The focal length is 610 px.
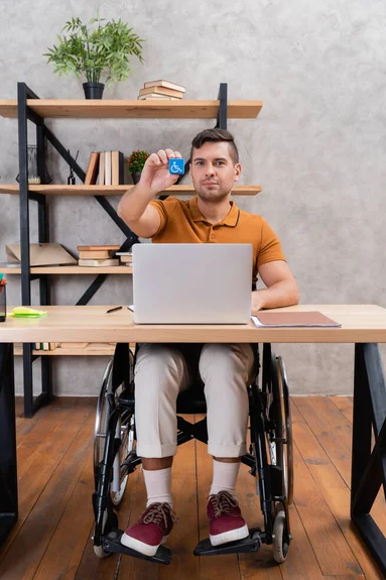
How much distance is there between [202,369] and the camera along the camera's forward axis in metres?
1.67

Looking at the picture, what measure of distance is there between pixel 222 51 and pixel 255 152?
0.58 meters

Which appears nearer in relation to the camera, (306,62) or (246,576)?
(246,576)

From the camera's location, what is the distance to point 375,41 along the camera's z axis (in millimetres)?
3389

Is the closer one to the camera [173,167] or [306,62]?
[173,167]

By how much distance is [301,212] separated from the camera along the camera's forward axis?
3.46 m

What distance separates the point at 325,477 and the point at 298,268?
1417mm

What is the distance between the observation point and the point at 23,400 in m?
3.42

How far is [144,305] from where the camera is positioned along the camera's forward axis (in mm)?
1391

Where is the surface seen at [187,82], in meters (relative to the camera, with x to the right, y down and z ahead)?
(-0.03, -1.16, 3.39)

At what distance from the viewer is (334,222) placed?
3.47 meters

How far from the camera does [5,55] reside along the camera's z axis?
3393mm

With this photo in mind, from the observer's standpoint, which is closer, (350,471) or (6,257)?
(350,471)

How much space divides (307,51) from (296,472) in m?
2.28

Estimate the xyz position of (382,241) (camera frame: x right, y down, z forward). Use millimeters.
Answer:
(1083, -277, 3479)

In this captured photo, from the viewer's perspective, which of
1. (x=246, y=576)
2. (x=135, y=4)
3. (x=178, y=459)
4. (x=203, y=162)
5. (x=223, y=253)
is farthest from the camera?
(x=135, y=4)

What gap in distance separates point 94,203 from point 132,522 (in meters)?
1.99

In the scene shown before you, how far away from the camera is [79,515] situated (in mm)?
2019

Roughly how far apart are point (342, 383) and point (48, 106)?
2.22m

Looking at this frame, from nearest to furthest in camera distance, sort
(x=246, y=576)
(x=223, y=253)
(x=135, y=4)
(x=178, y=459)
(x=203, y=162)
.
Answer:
(x=223, y=253), (x=246, y=576), (x=203, y=162), (x=178, y=459), (x=135, y=4)

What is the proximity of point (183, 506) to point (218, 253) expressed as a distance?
109cm

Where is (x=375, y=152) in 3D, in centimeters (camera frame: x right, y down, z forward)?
(103, -77, 343)

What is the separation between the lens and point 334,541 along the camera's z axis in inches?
72.4
